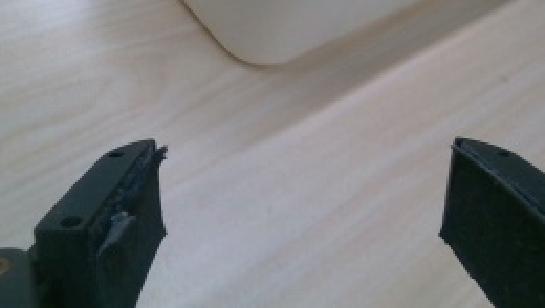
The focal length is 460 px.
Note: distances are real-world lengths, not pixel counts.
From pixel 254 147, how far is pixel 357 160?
0.050m

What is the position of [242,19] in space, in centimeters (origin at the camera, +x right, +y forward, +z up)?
(-1.4, 20.5, 6.1)

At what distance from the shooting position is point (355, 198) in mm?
206

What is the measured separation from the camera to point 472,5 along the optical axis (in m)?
0.306

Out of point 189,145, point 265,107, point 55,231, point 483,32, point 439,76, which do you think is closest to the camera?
point 55,231

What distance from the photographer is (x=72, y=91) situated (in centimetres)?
19.7

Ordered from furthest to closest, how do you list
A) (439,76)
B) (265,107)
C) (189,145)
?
(439,76) → (265,107) → (189,145)

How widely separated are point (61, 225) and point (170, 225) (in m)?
0.112

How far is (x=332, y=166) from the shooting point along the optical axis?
0.692ft

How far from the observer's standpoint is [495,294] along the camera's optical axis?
0.282 feet

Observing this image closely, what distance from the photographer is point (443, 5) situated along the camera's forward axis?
298 mm

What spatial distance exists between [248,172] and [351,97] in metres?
0.073

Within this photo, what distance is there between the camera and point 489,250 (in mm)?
87

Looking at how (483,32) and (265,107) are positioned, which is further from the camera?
(483,32)

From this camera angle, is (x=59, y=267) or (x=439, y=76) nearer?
(x=59, y=267)

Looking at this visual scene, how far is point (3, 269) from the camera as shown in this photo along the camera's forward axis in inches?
2.56

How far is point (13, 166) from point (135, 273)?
119 mm

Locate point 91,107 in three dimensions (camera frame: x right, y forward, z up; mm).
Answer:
(-79, 195, 20)

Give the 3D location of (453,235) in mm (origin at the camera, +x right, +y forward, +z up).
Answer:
(40, 101, -18)

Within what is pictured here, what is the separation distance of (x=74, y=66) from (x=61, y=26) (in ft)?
0.084

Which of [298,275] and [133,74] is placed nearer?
[298,275]

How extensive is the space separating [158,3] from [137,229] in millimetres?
182

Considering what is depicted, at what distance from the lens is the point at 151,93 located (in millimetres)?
207
